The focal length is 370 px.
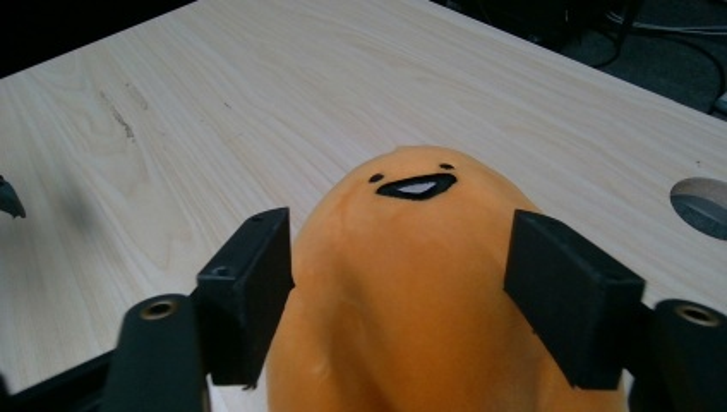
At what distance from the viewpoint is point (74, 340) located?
0.696ft

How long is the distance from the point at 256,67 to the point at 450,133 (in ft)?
0.675

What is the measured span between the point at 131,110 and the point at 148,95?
0.077 ft

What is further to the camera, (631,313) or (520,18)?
(520,18)

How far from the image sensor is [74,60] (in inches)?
16.04

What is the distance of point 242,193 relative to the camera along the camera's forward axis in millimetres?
268

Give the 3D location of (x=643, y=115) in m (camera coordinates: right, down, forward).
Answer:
(0.211, -0.068, 0.278)

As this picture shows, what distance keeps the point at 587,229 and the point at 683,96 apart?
144.4cm

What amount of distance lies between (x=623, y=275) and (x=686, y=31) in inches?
76.69

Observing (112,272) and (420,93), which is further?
(420,93)

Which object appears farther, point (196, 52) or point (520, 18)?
point (520, 18)

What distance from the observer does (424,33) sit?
1.227ft

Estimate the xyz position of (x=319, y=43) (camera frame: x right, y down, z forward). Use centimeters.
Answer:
(-4.4, -16.6, 38.1)

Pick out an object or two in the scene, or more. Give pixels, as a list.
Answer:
- plush (429, 258)

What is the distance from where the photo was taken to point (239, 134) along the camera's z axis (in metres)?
0.307

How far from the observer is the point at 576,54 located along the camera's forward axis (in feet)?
4.742

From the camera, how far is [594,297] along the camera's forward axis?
0.067m

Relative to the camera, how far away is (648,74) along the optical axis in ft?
4.373
